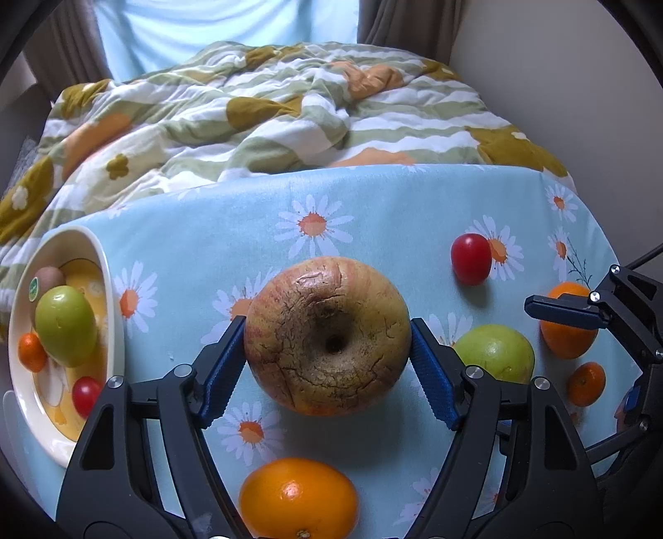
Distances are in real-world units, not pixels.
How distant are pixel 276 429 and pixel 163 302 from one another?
0.365 feet

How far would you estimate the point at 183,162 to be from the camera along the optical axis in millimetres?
443

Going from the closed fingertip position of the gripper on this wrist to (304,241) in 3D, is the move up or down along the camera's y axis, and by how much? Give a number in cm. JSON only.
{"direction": "up", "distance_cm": 4.3}

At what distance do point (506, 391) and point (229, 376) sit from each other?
0.331 feet

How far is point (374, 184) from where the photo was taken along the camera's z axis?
0.20 meters

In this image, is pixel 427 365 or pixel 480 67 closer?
pixel 427 365

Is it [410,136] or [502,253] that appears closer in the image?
[502,253]

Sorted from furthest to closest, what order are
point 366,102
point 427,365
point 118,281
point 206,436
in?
point 366,102
point 118,281
point 206,436
point 427,365

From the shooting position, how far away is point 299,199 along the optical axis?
0.19 metres

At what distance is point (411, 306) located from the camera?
15.4 centimetres

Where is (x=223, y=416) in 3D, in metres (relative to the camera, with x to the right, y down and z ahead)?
(-0.062, 0.095, 0.118)

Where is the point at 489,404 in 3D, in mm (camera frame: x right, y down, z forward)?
(47, 45, 55)

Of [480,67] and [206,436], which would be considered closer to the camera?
[206,436]

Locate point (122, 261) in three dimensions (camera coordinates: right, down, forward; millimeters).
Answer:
(-170, 6, 159)

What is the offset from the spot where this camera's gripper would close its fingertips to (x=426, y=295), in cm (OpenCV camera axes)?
(6.3, -0.8, 2.7)

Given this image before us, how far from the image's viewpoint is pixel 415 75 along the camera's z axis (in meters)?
0.66

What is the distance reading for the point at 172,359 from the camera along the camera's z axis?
130 millimetres

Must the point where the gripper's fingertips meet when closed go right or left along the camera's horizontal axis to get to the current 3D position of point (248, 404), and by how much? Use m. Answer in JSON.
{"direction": "left", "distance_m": 0.046}

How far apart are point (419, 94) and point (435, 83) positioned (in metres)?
0.13

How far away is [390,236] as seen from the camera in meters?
0.18

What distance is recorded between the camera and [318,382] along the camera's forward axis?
0.272 feet

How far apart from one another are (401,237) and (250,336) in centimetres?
12.6

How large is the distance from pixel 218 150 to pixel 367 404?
21.25 inches

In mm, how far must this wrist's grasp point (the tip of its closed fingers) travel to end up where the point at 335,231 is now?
68

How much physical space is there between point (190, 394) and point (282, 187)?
0.16 m

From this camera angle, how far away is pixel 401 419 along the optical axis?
0.12 m

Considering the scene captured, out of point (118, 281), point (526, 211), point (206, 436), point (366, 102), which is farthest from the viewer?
point (366, 102)
